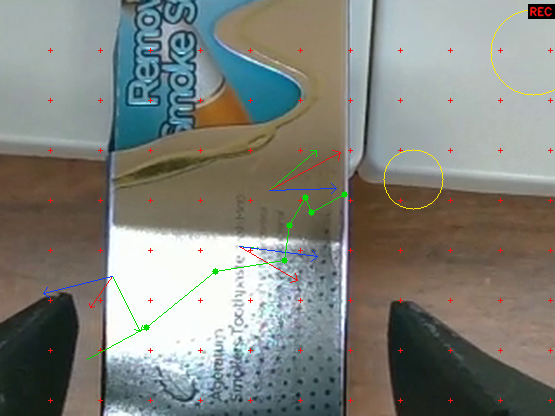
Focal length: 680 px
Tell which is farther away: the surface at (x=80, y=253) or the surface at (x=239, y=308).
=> surface at (x=80, y=253)
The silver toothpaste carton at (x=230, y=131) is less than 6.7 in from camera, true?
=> yes
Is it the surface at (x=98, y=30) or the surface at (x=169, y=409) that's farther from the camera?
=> surface at (x=98, y=30)
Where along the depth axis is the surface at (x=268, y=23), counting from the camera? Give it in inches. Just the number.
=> 5
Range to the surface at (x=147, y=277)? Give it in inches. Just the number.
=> 5
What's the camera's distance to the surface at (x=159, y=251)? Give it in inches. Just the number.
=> 5
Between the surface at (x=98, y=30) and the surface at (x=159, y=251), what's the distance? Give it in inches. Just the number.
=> 3
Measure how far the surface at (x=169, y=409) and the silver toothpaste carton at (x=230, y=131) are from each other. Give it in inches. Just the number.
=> 2
